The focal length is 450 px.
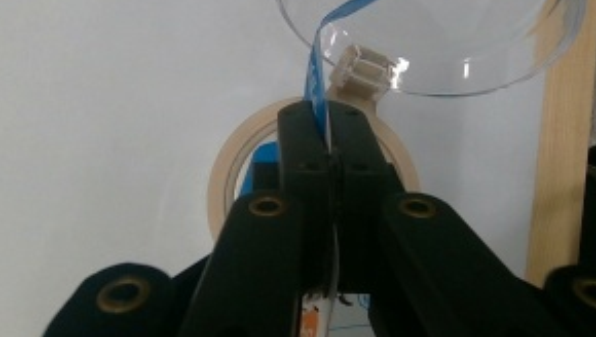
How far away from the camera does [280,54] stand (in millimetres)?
266

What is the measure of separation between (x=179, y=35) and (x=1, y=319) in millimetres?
184

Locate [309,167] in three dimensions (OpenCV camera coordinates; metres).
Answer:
(0.002, 0.000, 0.091)

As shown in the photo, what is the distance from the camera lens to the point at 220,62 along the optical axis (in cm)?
26.2

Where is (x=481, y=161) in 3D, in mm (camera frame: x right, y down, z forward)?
(112, -5, 273)

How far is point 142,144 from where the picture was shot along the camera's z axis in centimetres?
25.3

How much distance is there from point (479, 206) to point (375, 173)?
205mm

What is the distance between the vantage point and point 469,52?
144 mm

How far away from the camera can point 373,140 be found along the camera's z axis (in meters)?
0.101

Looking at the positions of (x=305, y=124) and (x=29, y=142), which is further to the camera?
(x=29, y=142)

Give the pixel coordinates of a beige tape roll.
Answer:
(237, 167)

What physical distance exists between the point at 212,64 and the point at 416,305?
0.223m

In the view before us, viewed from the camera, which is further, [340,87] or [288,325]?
[340,87]

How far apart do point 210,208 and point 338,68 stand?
0.069 meters

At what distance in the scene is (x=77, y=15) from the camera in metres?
0.256

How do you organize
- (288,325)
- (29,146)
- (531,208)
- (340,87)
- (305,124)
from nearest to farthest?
(288,325) < (305,124) < (340,87) < (29,146) < (531,208)

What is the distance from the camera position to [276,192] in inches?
3.31

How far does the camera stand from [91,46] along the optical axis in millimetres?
255
